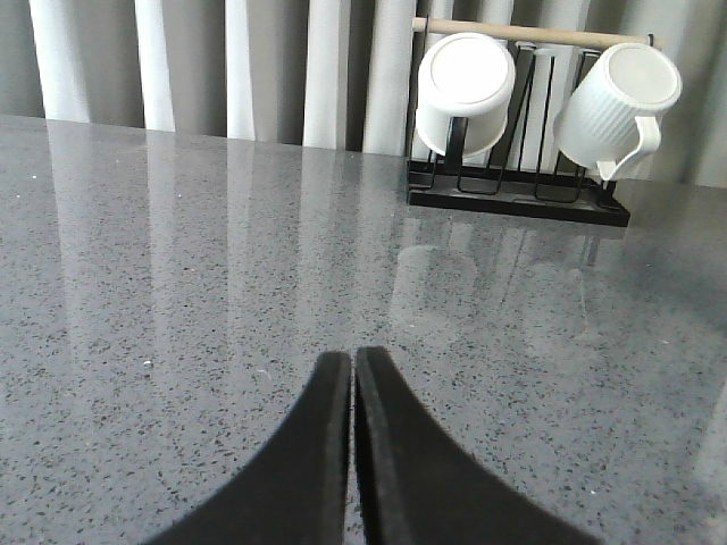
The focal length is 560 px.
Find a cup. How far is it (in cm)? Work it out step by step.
Pixel: (607, 130)
Edges: (582, 82), (660, 137)
Span in the image = sqrt((660 - 582)^2 + (137 - 82)^2) = 95 px
Actual span ≈ 8.9 cm
Distance = focal length * actual span / span in the image = 560 * 8.9 / 95 = 52.5 cm
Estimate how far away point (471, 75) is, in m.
0.507
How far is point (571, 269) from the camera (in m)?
0.458
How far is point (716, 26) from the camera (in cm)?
68.9
